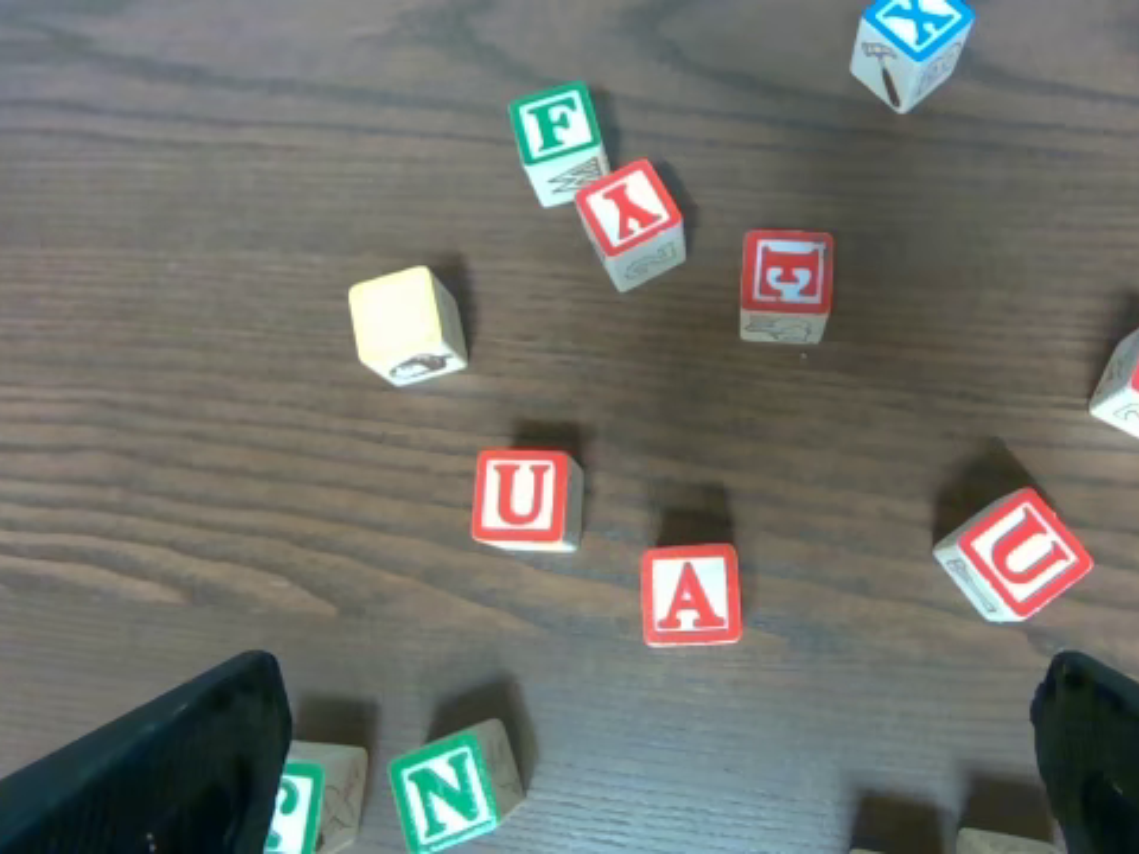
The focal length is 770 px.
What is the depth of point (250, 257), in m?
0.319
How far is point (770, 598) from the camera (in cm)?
26.6
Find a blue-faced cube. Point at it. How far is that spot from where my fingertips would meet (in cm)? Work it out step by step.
Where the fingertips would meet: pixel (644, 702), depth ~ 9.5 cm
Blue-faced cube: pixel (910, 43), depth ~ 27.8 cm
Ahead = object depth - fingertip depth = 27.8 - 9.5 = 18.3 cm
Right of the fingertips ~ 9.4 cm
Down from the fingertips ~ -17.4 cm
Straight-line distance = sqrt(ahead**2 + right**2 + down**2) = sqrt(18.3**2 + 9.4**2 + (-17.4)**2) = 26.9 cm
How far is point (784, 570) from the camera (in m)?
0.268
